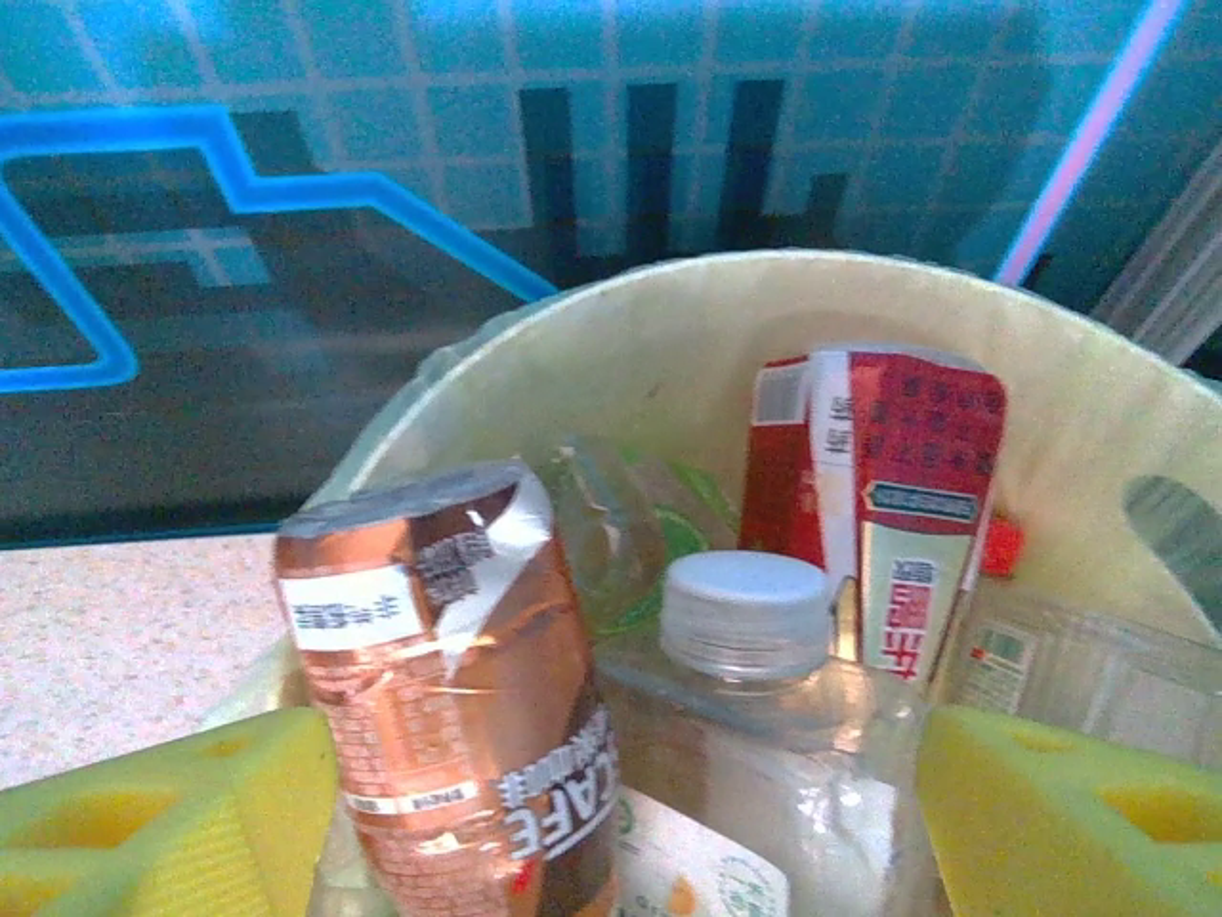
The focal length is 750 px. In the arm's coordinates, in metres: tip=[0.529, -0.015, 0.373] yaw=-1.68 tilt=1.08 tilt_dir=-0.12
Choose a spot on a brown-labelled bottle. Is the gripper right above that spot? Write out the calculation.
Brown-labelled bottle: pixel (459, 707)
Going straight down, the gripper lands at: (620, 845)
Gap right in the picture ≈ -0.030 m
Gap up in the picture ≈ 0.018 m
Picture right, in the arm's axes = (cos(yaw), sin(yaw)) = (cos(-1.68), sin(-1.68)) = (-0.109, -0.994)
Picture up, in the arm's axes = (-sin(yaw), cos(yaw)) = (0.994, -0.109)
Move = gap right × picture right + gap up × picture up = -0.030 × (-0.109, -0.994) + 0.018 × (0.994, -0.109) = (0.021, 0.028) m
Goal = tip + move = (0.529, -0.015) + (0.021, 0.028) = (0.550, 0.013) m
Distance to move = √(0.021² + 0.028²) = 0.035 m
Lined up (within 0.02 m)? 0.035 ≥ 0.02, so no
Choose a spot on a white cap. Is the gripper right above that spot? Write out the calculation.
White cap: pixel (749, 602)
Going straight down, the gripper lands at: (620, 845)
Gap right in the picture ≈ 0.028 m
Gap up in the picture ≈ 0.044 m
Picture right, in the arm's axes = (cos(yaw), sin(yaw)) = (cos(-1.68), sin(-1.68)) = (-0.109, -0.994)
Picture up, in the arm's axes = (-sin(yaw), cos(yaw)) = (0.994, -0.109)
Move = gap right × picture right + gap up × picture up = 0.028 × (-0.109, -0.994) + 0.044 × (0.994, -0.109) = (0.041, -0.033) m
Goal = tip + move = (0.529, -0.015) + (0.041, -0.033) = (0.570, -0.048) m
Distance to move = √(0.041² + (-0.033)²) = 0.053 m
Lined up (within 0.02 m)? 0.053 ≥ 0.02, so no
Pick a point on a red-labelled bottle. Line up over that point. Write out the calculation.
Red-labelled bottle: pixel (898, 516)
Going straight down, the gripper lands at: (620, 845)
Gap right in the picture ≈ 0.075 m
Gap up in the picture ≈ 0.079 m
Picture right, in the arm's axes = (cos(yaw), sin(yaw)) = (cos(-1.68), sin(-1.68)) = (-0.109, -0.994)
Picture up, in the arm's axes = (-sin(yaw), cos(yaw)) = (0.994, -0.109)
Move = gap right × picture right + gap up × picture up = 0.075 × (-0.109, -0.994) + 0.079 × (0.994, -0.109) = (0.070, -0.083) m
Goal = tip + move = (0.529, -0.015) + (0.070, -0.083) = (0.599, -0.098) m
Distance to move = √(0.070² + (-0.083)²) = 0.109 m
Lined up before the move (within 0.02 m)? 0.109 ≥ 0.02, so no
